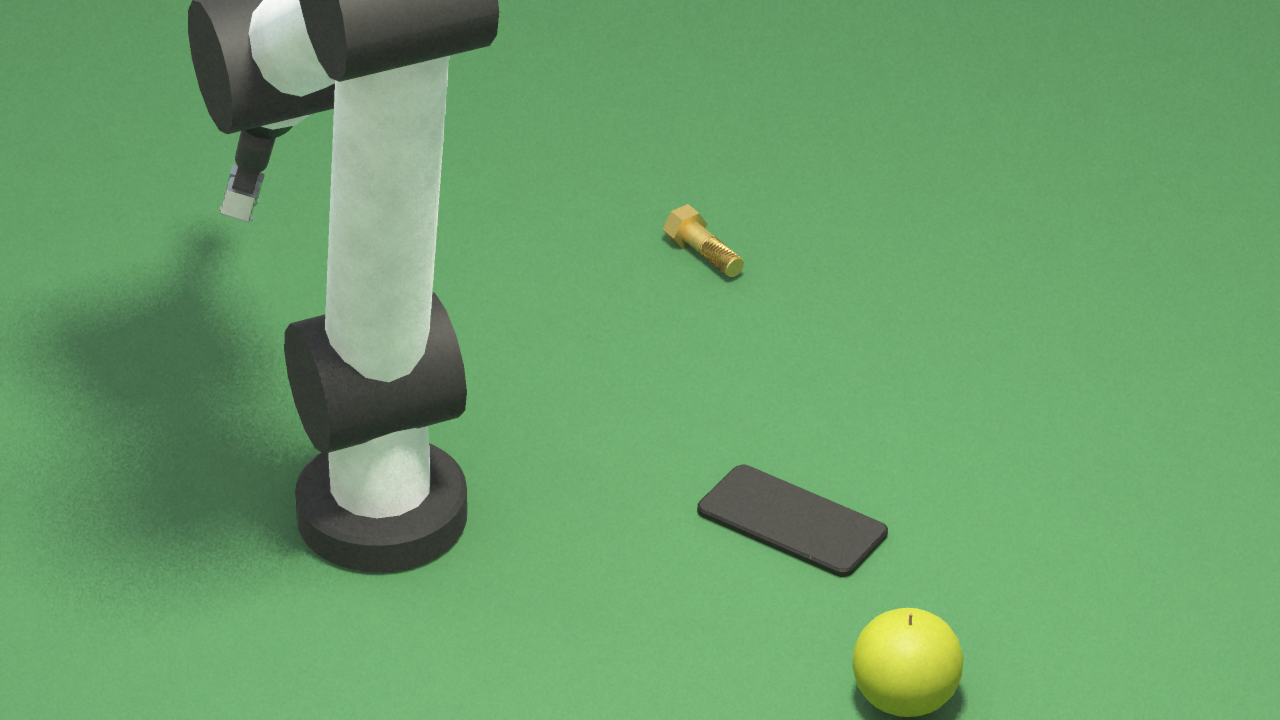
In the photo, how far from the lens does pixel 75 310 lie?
335.7 cm

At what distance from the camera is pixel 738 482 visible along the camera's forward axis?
3170mm

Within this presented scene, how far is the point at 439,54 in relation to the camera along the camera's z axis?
2743 mm

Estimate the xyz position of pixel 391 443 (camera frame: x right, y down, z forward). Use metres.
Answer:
(-0.191, 0.064, 3.050)

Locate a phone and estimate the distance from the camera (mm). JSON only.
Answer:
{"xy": [793, 520], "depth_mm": 3134}

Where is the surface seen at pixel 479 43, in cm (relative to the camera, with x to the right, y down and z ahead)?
(-11.1, -21.9, 274.8)

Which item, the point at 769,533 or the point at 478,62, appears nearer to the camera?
the point at 769,533

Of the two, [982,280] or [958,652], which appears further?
[982,280]

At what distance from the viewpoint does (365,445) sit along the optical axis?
3.050 m

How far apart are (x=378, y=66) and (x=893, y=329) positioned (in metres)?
0.752

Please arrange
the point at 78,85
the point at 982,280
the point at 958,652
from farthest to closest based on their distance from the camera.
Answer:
the point at 78,85 → the point at 982,280 → the point at 958,652

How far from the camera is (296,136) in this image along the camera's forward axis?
140.04 inches

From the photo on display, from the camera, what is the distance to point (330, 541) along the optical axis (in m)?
3.086

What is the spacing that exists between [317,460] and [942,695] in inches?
21.65

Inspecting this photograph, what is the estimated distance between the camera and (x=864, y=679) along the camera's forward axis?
294.1cm

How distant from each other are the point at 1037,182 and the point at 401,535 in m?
0.744

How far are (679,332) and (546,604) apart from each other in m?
0.357

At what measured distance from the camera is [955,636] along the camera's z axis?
2.955 m
